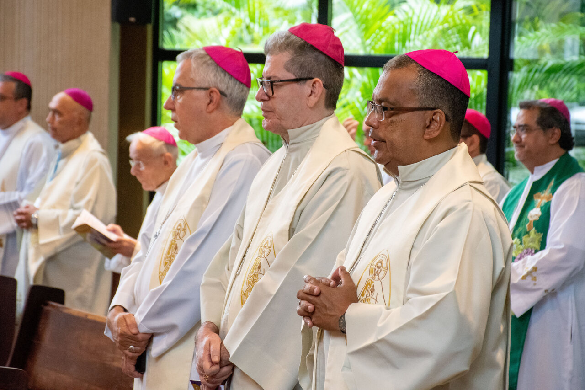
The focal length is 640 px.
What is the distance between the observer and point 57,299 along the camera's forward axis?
13.3 feet

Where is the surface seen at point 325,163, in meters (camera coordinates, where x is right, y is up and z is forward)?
(0.13, 0.12, 2.43)

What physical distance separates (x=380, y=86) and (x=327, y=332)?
79cm

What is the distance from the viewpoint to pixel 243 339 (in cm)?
228

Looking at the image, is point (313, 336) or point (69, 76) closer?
point (313, 336)

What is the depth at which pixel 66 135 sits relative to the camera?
18.2ft

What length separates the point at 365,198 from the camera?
2.46 metres

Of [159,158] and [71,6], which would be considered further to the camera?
[71,6]

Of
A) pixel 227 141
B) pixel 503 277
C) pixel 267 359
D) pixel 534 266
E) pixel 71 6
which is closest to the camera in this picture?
pixel 503 277

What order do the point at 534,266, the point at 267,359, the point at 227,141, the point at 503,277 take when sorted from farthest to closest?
the point at 534,266 > the point at 227,141 > the point at 267,359 > the point at 503,277

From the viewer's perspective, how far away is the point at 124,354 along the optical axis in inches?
117

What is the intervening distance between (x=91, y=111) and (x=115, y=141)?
79cm

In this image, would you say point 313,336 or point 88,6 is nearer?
point 313,336

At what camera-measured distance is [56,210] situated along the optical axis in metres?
5.28

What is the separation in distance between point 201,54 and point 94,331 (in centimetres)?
163

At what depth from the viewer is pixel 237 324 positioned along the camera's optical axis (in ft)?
7.65

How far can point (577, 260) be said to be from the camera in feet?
12.6

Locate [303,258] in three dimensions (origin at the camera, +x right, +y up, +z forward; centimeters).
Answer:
(4, -23, 231)

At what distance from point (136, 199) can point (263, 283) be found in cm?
461

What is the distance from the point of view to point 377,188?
250cm

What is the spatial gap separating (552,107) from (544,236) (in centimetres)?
91

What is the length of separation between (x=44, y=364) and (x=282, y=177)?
6.60ft

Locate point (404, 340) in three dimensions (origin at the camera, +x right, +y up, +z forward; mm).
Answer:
(301, -390, 1726)
